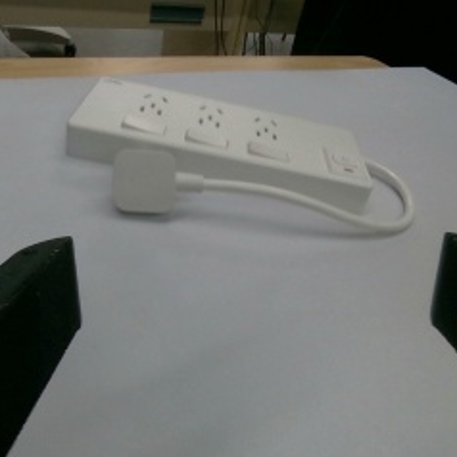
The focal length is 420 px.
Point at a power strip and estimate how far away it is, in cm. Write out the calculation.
Pixel: (235, 143)
Edge pixels: (74, 113), (368, 172)
Span in pixels = √((368 - 74)² + (172 - 113)²) = 300 px
Actual span ≈ 21.0 cm
Depth = focal length × actual span / span in pixels = 420 × 21.0 / 300 = 29.4 cm
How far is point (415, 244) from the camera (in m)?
0.290
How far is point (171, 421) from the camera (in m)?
0.165
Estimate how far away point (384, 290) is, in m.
0.248
